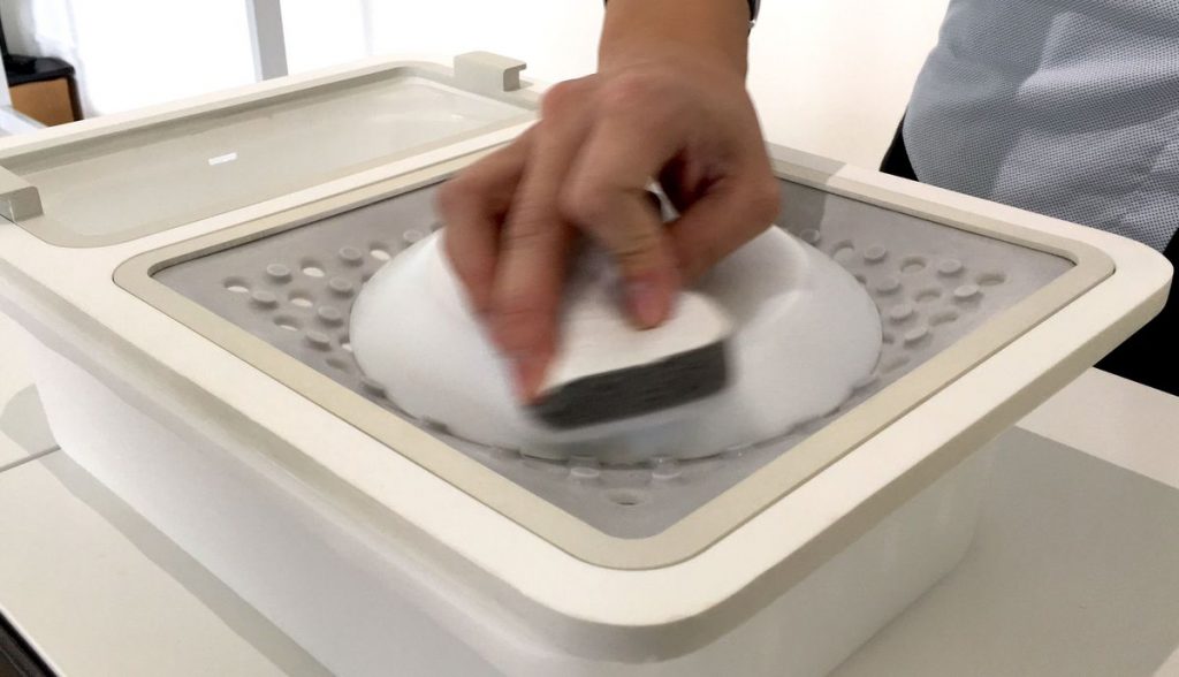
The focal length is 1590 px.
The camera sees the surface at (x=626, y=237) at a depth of 53.1 cm.
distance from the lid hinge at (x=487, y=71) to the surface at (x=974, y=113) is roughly 25.4 cm
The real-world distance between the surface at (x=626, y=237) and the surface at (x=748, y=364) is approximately 6.0 cm.
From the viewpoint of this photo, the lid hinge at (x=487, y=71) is 84.7 cm away.
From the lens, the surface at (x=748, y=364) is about 53.8 cm away.
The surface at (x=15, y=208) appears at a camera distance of 64.6 cm.
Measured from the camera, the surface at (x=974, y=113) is 78.8 cm away.
